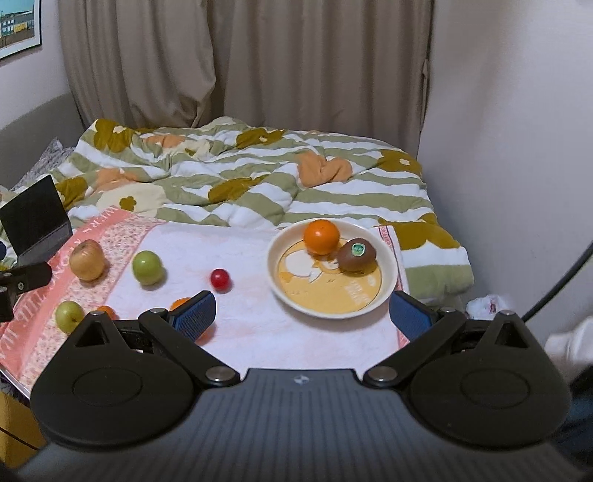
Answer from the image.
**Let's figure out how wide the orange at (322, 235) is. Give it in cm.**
5.7 cm

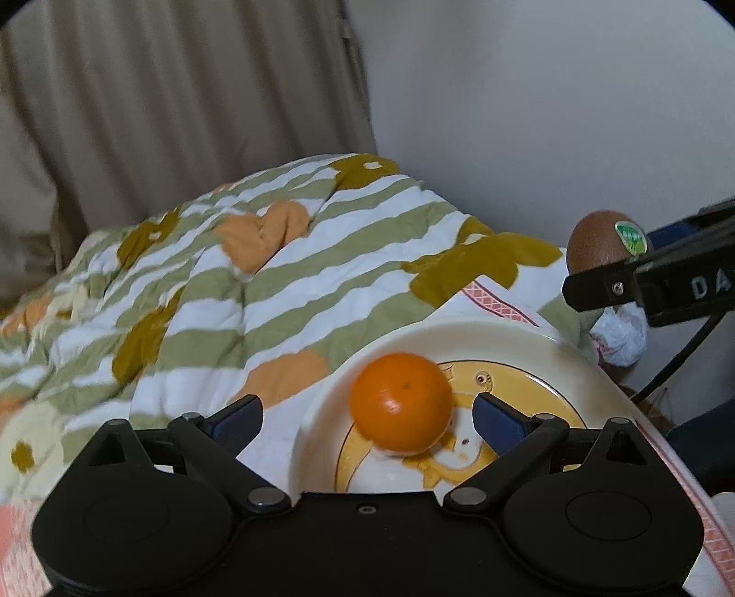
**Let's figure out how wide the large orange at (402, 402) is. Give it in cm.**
5.8 cm

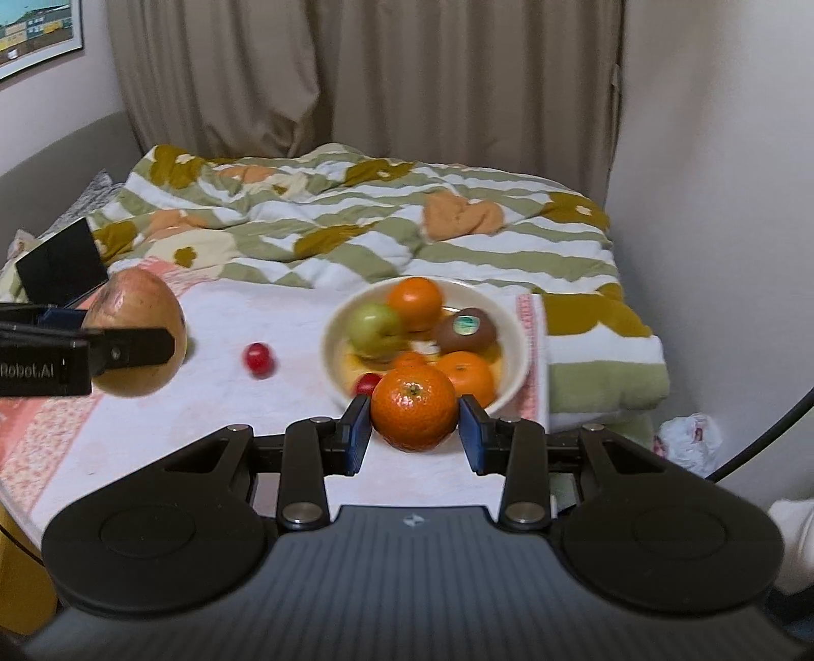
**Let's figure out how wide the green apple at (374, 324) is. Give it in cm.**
5.4 cm

